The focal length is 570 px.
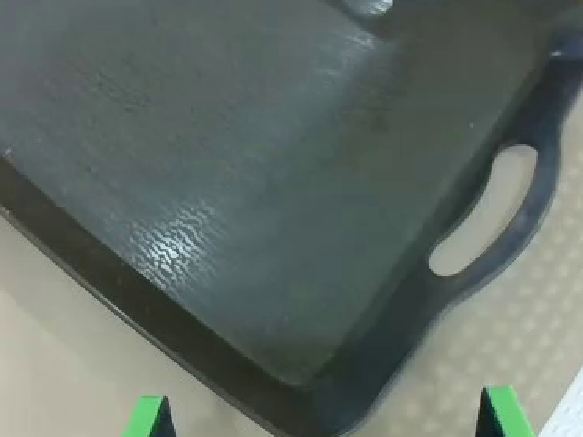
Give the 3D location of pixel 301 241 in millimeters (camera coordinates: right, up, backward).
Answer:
(5, -11, -265)

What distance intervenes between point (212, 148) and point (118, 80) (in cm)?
6.0

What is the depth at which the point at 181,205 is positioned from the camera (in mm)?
261

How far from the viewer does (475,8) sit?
301 millimetres

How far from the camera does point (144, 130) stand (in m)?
0.27

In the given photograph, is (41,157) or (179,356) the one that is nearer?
(179,356)

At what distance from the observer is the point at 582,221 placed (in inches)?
11.28

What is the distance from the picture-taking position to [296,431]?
0.23m

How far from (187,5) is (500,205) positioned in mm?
190

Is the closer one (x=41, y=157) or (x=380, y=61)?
(x=41, y=157)

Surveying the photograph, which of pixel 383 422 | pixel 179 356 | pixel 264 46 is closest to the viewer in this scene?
pixel 179 356

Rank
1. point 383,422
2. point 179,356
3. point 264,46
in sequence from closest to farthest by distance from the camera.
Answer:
1. point 179,356
2. point 383,422
3. point 264,46

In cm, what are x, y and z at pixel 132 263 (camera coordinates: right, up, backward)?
(-7.3, -2.0, -25.3)

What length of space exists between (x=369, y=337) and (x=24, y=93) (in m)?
0.21

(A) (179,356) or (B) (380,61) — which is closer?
(A) (179,356)

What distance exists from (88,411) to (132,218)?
9.2 centimetres

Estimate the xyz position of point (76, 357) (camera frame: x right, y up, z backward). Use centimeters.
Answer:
(-10.1, -6.4, -24.7)

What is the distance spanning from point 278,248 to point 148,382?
0.285ft

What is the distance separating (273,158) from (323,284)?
64mm

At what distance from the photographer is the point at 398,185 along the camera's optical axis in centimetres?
27.5

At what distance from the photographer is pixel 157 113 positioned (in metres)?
0.27

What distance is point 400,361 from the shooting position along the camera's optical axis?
0.24 m

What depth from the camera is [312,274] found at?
26.3 cm
